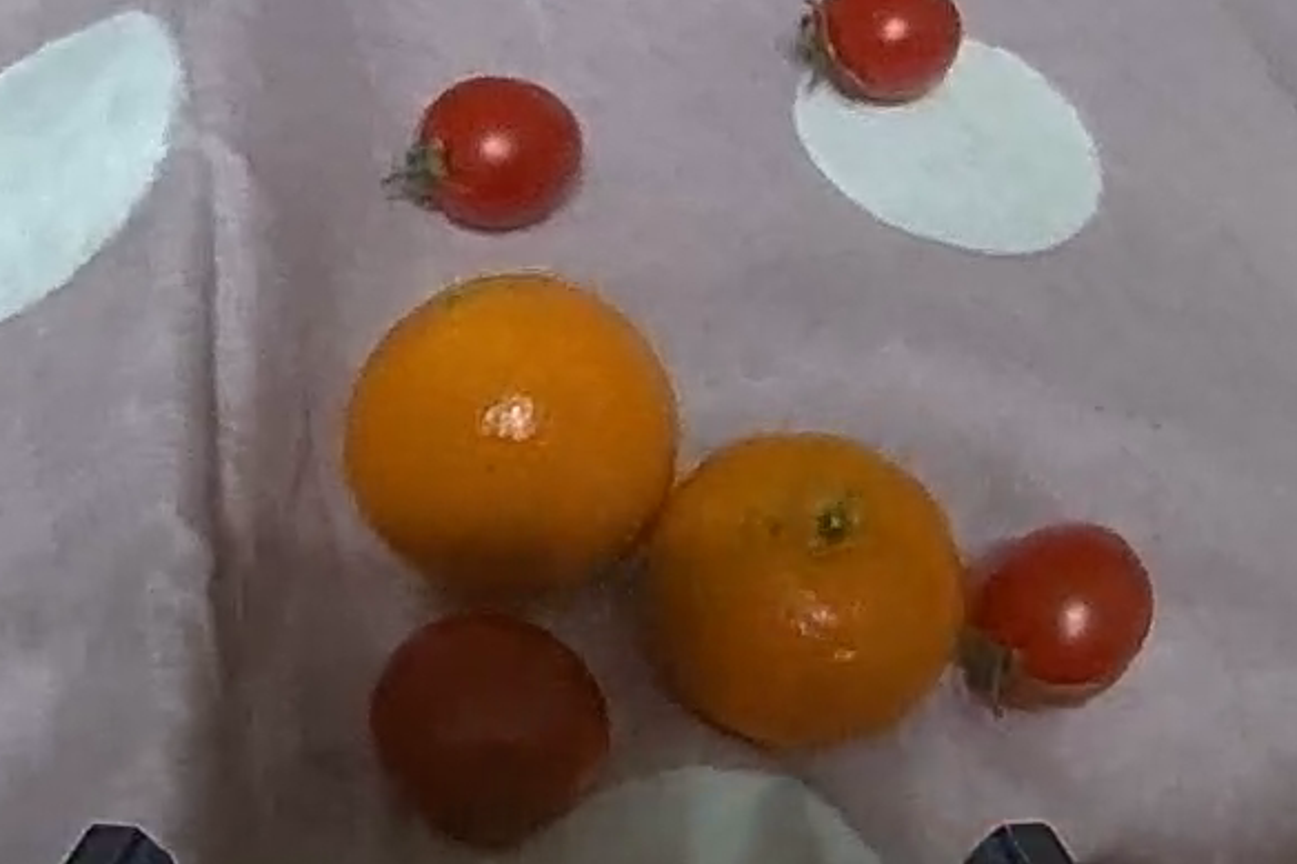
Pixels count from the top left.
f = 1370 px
(1) Judging by the image, how wide do you think the dark tomato @ <483, 716> is? In cm, please.
Solution: 3.0
(2) need width of the orange fruit @ <507, 425>
In cm, please.
Solution: 4.4
(3) What depth would a depth sensor at the camera report for the orange fruit @ <507, 425>? In cm, please.
Solution: 17.6
